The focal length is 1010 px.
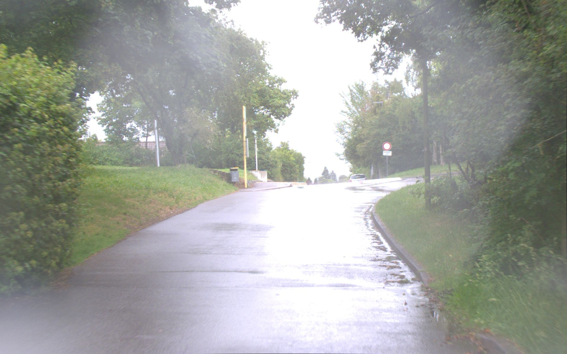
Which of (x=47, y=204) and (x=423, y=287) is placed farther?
(x=423, y=287)

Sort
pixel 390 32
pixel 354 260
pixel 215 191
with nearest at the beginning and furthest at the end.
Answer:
pixel 354 260
pixel 390 32
pixel 215 191

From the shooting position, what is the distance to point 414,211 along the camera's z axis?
22152 mm

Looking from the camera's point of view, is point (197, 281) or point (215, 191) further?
point (215, 191)

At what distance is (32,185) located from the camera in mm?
10338

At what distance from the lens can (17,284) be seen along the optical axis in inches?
381

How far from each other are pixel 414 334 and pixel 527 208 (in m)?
3.27

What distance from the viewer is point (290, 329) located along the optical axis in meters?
8.95

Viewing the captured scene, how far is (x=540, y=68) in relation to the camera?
9.03 m

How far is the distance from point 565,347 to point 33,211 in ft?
19.5

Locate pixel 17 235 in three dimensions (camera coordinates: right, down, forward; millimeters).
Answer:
(-2577, 599, 9879)

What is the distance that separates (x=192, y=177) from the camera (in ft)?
116

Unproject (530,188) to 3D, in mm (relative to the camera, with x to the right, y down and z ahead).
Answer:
(2501, 153, 10167)

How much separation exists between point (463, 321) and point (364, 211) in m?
16.6

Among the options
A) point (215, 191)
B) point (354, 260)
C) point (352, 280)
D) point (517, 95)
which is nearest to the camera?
point (517, 95)

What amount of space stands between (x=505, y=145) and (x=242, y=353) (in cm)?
394

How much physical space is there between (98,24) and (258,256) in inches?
355

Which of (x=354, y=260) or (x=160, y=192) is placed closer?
(x=354, y=260)

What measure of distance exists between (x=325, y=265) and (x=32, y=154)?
4.73 meters

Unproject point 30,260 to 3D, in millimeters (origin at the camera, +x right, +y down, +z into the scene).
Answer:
(-2640, 910, 10626)

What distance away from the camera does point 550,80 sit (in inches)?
361

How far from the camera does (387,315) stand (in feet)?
32.2

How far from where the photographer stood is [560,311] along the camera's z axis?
27.0 ft
